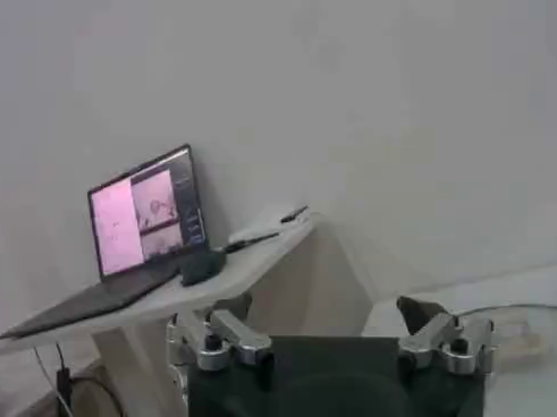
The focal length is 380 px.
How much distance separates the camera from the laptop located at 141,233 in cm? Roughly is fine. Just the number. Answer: 96
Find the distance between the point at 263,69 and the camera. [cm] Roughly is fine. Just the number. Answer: 78
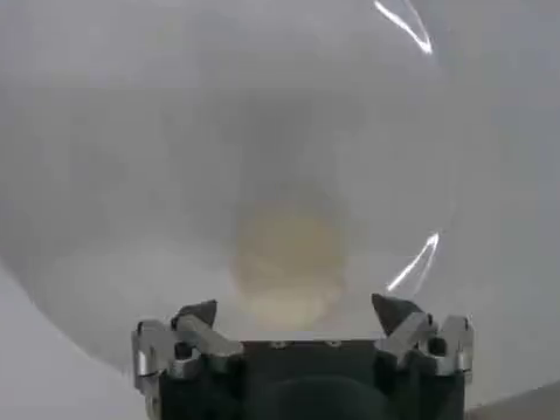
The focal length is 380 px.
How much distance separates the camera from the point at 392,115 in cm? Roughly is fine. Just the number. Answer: 30
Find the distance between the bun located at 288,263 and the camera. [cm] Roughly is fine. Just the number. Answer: 28
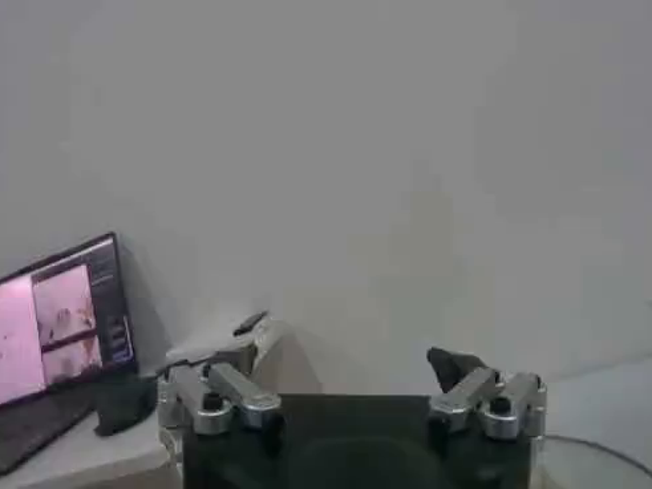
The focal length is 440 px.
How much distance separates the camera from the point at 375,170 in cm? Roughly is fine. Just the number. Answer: 68
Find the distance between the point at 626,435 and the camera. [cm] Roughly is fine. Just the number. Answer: 50
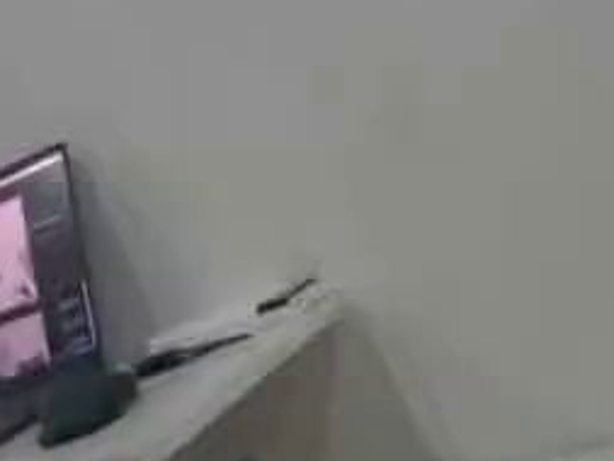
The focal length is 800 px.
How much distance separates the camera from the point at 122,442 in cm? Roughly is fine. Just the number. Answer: 52
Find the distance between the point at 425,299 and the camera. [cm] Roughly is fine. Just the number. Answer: 78
